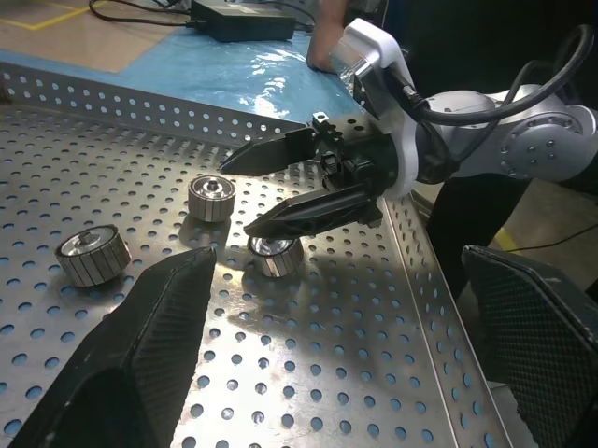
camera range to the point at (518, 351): 3.1 inches
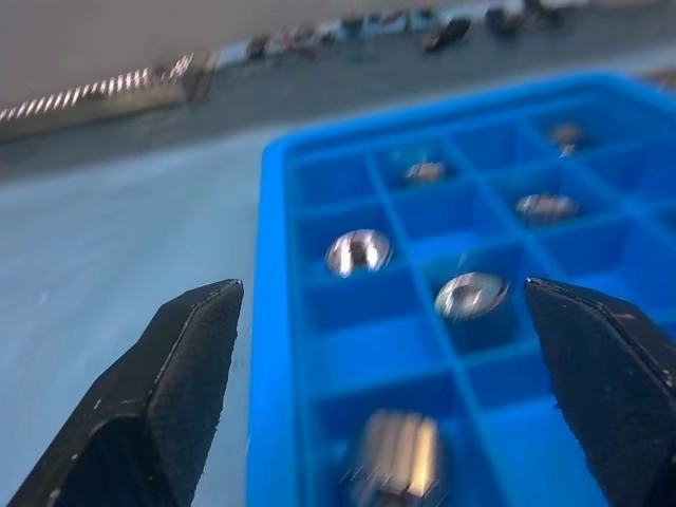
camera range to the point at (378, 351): 7.6 inches
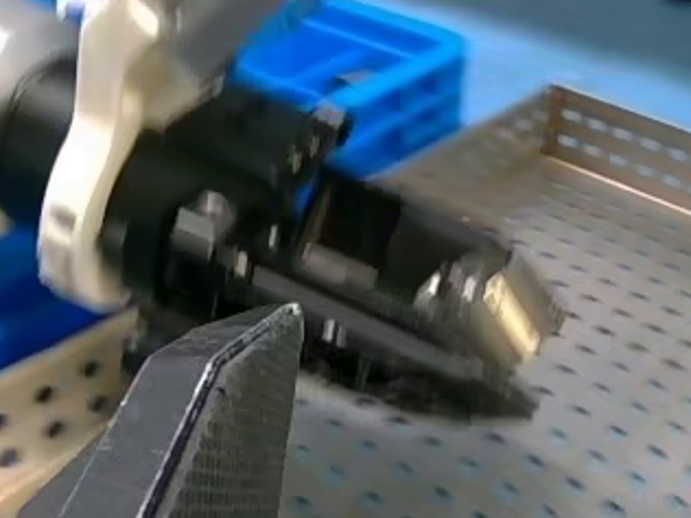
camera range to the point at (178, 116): 8.3 inches
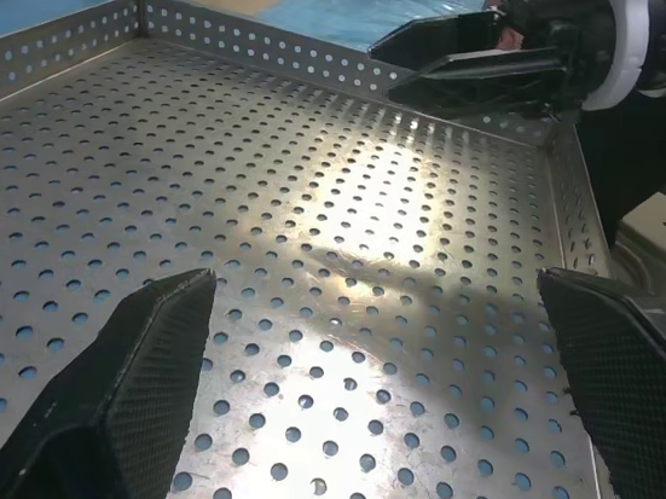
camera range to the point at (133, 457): 2.5 inches
